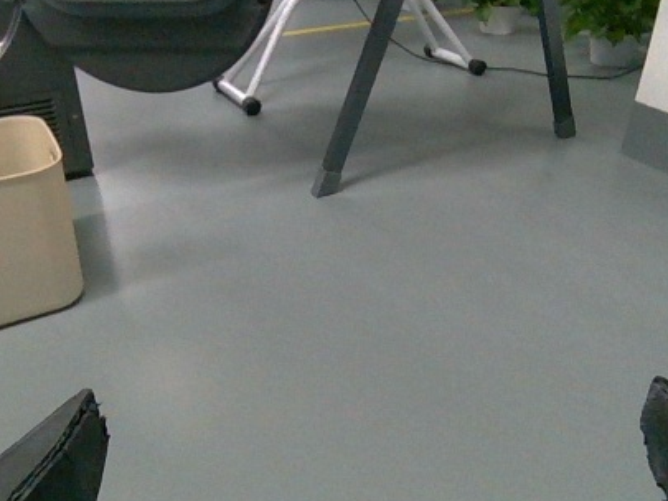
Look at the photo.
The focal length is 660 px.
Which one is deeper in the image, point x=38, y=233 or point x=71, y=452? Point x=38, y=233 is farther.
What's farther from the viewpoint: point x=86, y=430 or point x=45, y=282? That would be point x=45, y=282.
Measure the straight-line distance from point x=38, y=198 to point x=86, y=430. Looks like 90.3 cm.
If I drew a straight line from point x=45, y=282 to point x=14, y=480, how long would it be? About 97.0 cm apart.
Check whether the distance from the camera to point x=14, y=480 is below 6 cm. (Y/N) N.
Give me the direct distance from point x=337, y=170 to point x=38, y=233. Looks like 62.1 cm.
Checking: how far is point x=38, y=198 from my camera right now? Maybe 90.4 cm.
